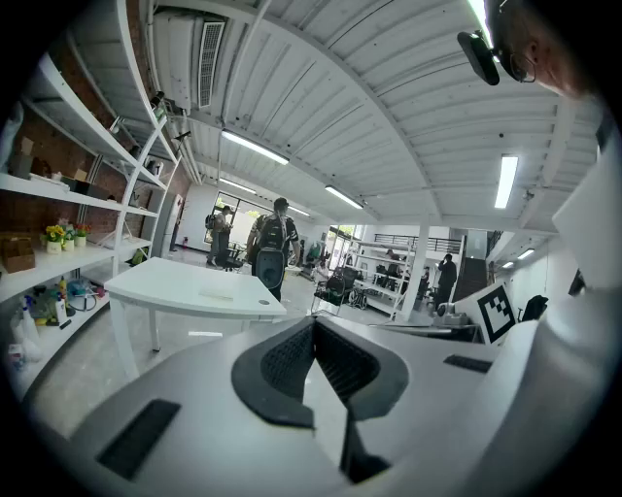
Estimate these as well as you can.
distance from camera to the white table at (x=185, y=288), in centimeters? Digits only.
56

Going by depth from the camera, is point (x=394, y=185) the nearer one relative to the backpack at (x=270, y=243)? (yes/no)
No.

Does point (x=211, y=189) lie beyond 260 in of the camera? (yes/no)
No.

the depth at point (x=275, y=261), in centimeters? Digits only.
172

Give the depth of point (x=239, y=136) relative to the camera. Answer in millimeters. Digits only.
1838

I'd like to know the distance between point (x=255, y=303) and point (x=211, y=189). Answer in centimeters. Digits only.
587

